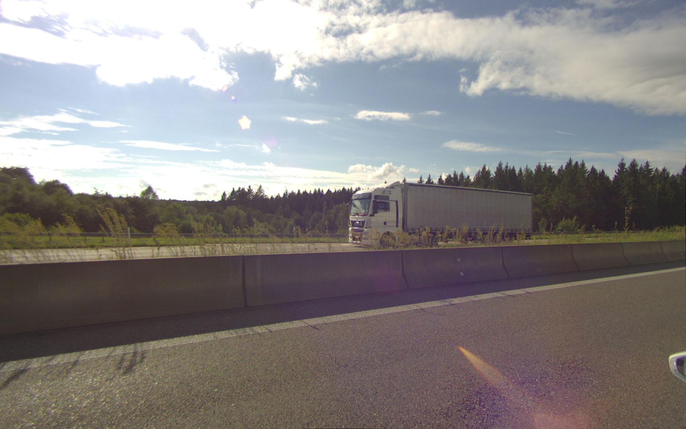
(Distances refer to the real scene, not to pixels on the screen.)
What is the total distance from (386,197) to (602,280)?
14402 mm

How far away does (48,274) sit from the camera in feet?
15.5

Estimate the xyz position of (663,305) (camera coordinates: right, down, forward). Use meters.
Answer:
(5.64, 1.51, 6.24)

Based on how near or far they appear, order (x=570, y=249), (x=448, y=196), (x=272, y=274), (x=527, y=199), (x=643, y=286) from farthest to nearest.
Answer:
1. (x=527, y=199)
2. (x=448, y=196)
3. (x=570, y=249)
4. (x=643, y=286)
5. (x=272, y=274)

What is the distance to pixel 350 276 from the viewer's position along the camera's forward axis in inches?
279

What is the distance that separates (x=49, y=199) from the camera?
69310 mm

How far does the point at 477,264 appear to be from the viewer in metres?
9.09

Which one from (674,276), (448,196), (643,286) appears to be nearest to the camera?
(643,286)

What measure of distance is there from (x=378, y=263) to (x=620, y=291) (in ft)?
16.6

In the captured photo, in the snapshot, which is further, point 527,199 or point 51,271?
point 527,199

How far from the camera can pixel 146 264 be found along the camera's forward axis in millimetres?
5323

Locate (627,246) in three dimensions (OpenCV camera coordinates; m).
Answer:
(10.85, 1.07, 13.57)

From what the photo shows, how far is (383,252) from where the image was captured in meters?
7.68

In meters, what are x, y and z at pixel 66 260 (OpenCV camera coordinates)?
(-3.82, 0.57, 4.82)

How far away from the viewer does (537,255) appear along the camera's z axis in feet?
34.5

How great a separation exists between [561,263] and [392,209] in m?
11.9

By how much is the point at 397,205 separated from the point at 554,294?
15.0 meters

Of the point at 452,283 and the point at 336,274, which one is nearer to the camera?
the point at 336,274

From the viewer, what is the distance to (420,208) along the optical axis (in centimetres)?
2333

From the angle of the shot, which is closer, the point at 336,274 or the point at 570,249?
the point at 336,274

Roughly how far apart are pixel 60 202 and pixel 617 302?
3660 inches

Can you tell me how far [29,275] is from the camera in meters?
4.66

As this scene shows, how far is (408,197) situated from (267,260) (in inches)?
686
